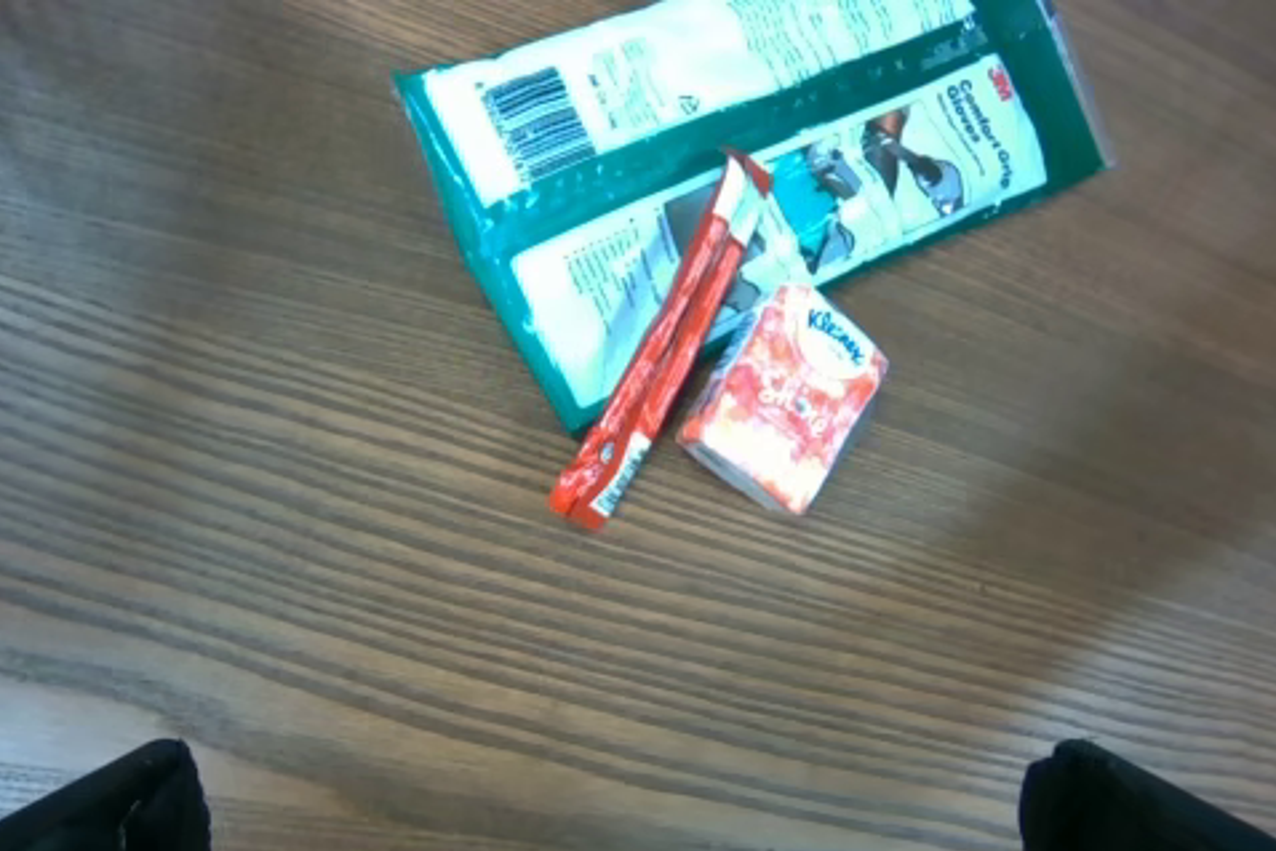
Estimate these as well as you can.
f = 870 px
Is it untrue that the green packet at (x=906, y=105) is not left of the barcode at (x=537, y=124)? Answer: no
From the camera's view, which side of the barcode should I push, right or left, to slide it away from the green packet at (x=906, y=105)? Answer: right
